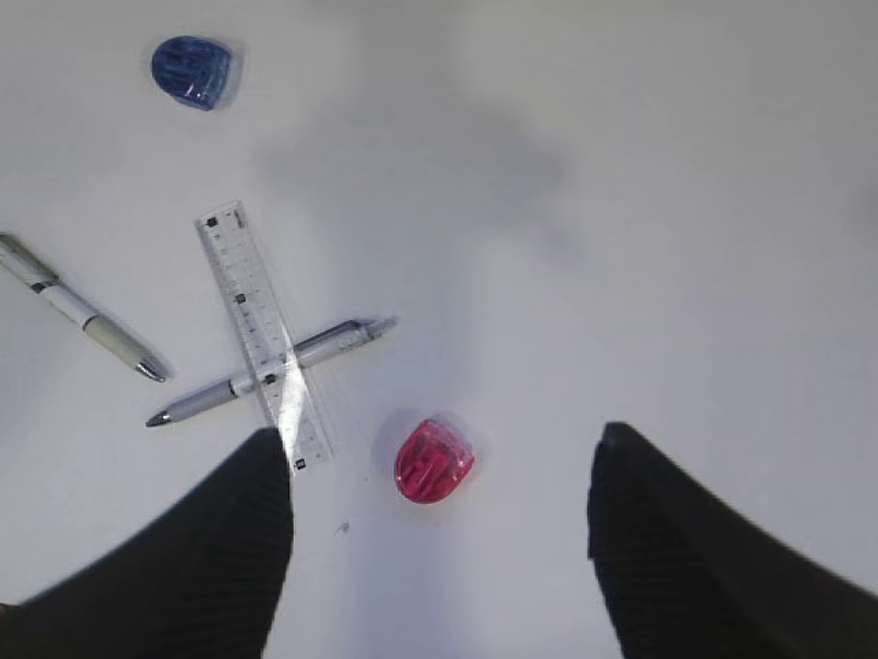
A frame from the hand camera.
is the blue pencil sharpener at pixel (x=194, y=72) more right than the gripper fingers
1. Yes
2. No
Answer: 2
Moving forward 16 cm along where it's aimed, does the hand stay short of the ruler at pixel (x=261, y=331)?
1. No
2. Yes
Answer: 2
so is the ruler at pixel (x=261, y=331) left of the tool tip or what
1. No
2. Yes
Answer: 2
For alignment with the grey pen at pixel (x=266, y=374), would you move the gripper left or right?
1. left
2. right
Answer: 1
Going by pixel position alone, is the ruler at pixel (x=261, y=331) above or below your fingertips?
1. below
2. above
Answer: 2
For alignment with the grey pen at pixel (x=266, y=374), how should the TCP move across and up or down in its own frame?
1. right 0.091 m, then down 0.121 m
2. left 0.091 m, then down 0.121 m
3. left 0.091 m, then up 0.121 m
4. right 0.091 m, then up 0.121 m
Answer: 2
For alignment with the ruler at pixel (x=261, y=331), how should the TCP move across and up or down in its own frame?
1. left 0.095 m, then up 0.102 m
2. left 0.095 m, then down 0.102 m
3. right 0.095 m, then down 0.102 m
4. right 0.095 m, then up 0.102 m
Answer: 2
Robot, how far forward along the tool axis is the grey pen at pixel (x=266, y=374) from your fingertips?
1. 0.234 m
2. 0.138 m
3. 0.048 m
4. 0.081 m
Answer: 1
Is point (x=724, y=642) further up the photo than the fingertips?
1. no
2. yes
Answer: 1
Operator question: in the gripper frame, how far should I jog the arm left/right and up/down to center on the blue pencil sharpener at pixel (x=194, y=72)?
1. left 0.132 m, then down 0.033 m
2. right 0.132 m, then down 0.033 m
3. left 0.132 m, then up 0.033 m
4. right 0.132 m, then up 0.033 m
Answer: 3
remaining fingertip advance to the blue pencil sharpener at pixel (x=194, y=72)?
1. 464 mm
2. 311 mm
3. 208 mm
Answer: 2
